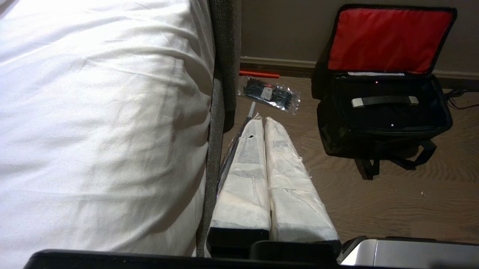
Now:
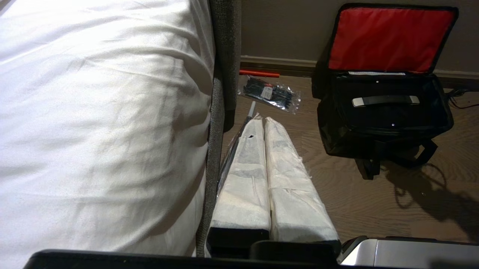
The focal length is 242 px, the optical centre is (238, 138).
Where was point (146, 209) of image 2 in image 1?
[147, 207]
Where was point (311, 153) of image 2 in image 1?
[311, 153]
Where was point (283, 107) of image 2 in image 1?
[282, 108]
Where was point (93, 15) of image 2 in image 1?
[95, 15]
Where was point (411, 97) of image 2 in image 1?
[410, 97]
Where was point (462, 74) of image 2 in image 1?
[461, 74]
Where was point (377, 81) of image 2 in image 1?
[376, 82]
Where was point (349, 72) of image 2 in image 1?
[349, 73]
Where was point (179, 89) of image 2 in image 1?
[179, 89]
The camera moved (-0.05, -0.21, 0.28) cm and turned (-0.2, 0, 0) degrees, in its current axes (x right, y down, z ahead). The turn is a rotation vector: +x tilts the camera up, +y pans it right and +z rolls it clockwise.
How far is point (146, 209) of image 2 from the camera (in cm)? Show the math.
Match in image 1: (147, 207)
Lens distortion: small
With the camera's turn undone = (147, 207) rotated by (0.2, 0, 0) degrees = (147, 206)
Disparity in y = 206 - 209 = -3 px, too small to triangulate
Estimated depth ~ 20.9 cm
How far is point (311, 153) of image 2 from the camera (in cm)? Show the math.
Match in image 1: (311, 153)
Lens distortion: small
With the camera's turn undone = (311, 153) rotated by (0.2, 0, 0) degrees = (311, 152)
Disparity in y = 152 - 153 = -1 px, too small to triangulate
Estimated depth ~ 80.4 cm
